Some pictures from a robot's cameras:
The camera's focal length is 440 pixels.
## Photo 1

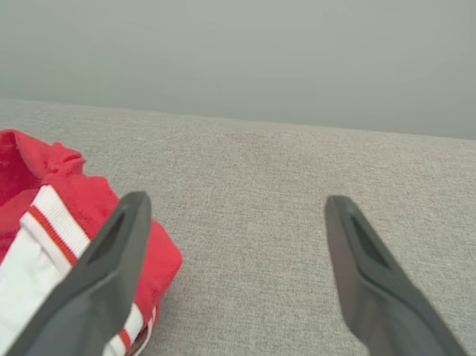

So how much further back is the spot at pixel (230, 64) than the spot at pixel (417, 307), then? 22.0 inches
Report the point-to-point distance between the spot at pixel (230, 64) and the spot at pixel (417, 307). 23.2 inches
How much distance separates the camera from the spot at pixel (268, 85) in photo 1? 25.2 inches
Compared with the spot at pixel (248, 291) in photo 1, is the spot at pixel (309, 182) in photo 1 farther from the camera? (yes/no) yes
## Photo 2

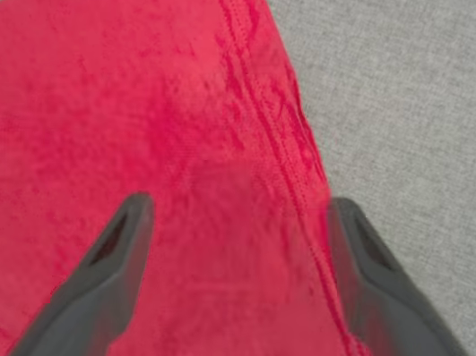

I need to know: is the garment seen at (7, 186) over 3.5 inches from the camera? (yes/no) yes
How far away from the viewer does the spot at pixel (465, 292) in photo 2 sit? 7.8 inches
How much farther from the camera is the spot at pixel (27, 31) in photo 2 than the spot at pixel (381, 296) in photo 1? 4.8 inches
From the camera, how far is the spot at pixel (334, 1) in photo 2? 7.8 inches
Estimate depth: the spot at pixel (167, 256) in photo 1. 8.3 inches
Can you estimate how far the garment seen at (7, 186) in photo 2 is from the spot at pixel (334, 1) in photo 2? 6.8 inches
